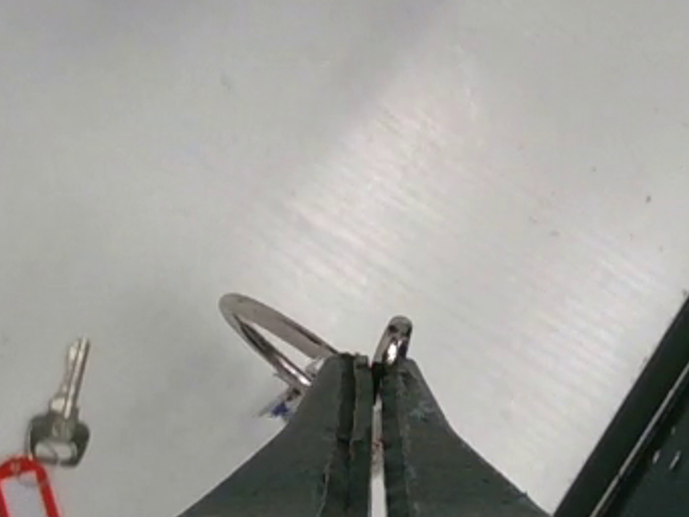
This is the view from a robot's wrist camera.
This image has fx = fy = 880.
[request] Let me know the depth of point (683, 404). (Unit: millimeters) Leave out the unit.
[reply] 401
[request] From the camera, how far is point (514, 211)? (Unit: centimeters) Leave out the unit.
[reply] 39.4
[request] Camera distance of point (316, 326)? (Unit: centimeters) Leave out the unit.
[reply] 38.1
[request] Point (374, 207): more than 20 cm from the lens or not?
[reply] Yes.
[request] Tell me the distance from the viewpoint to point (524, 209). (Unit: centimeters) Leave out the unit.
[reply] 39.5
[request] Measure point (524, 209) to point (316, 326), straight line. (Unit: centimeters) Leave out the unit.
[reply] 10.8
